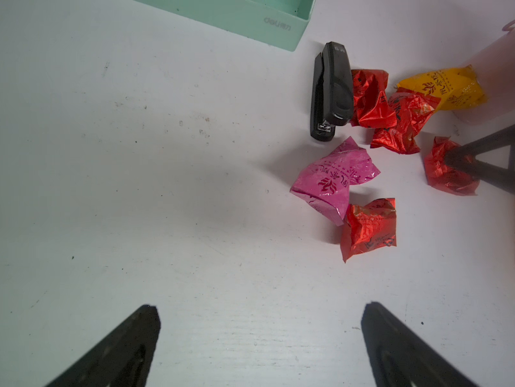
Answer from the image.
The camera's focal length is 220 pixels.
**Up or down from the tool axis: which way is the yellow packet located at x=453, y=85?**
In the tool frame, pointing straight at the yellow packet located at x=453, y=85 requires the gripper to move up.

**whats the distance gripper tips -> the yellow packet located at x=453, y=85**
About 341 mm straight-line.

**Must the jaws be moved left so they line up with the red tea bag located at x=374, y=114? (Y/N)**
N

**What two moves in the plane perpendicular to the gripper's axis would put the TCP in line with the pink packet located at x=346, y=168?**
Jog 75 mm to the right and 17 mm up.

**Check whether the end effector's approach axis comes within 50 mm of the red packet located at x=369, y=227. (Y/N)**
N

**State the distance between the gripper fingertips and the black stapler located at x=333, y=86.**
219 mm in a straight line.

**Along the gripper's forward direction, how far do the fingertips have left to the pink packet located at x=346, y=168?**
120 mm.

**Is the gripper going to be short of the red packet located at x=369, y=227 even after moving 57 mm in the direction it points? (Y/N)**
Y

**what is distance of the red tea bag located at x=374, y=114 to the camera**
It's 245 mm away.

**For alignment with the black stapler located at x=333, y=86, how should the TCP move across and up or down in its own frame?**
To line the gripper up with the black stapler located at x=333, y=86 in its own frame, it should move 75 mm to the right and 77 mm up.

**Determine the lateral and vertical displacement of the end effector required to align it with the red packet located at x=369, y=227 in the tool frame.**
In gripper coordinates, pointing the fingers straight at the red packet located at x=369, y=227 calls for a shift of 103 mm to the right and 36 mm down.

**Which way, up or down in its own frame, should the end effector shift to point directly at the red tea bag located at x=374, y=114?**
For pointing at the red tea bag located at x=374, y=114, the required vertical shift in the gripper's frame is up.

